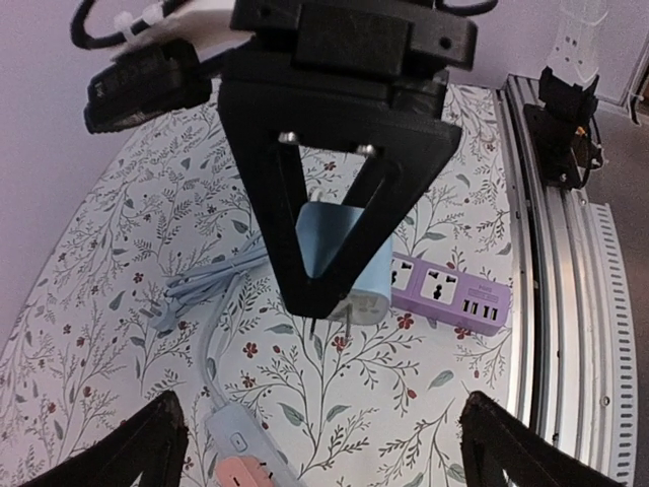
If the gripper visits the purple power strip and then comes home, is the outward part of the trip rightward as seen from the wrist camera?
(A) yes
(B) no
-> (A) yes
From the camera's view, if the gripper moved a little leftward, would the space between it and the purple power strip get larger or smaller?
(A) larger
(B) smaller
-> (A) larger
